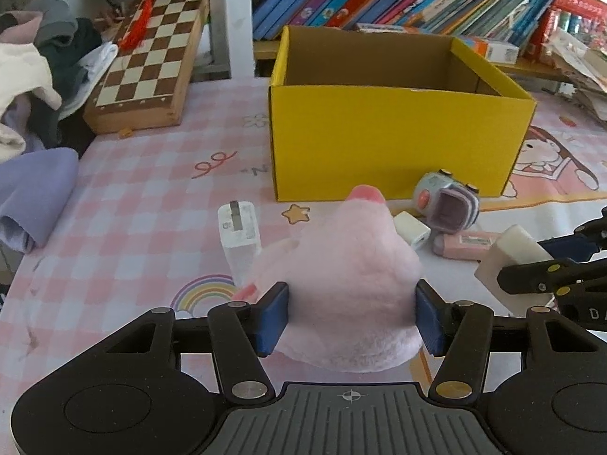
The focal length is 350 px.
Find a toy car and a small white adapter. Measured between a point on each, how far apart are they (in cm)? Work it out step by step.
Toy car: at (448, 202), depth ≈ 28.5 cm
Small white adapter: at (412, 228), depth ≈ 28.4 cm
Offset in the image plane ≈ 3.8 cm
Depth offset = 28.5 − 28.4 = 0.1 cm
Straight-line distance = √(offset in the image plane² + depth offset²) = √(3.8² + 0.1²) = 3.8 cm
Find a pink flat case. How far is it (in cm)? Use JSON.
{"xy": [465, 245], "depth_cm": 28.4}
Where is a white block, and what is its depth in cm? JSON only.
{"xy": [511, 257], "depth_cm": 19.9}
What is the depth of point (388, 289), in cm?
13.1
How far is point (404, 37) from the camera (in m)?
0.43
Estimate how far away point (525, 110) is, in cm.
28.9
